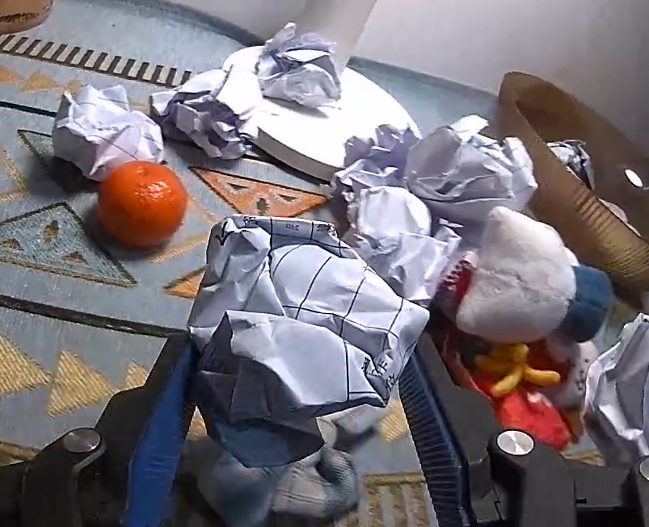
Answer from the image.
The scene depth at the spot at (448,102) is 46.4 centimetres.
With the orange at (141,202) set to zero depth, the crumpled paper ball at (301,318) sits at -9.1 centimetres.
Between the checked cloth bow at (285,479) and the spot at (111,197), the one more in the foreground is the checked cloth bow at (285,479).
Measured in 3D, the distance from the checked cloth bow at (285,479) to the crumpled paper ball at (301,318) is 8.1 centimetres.
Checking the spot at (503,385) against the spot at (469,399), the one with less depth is the spot at (469,399).
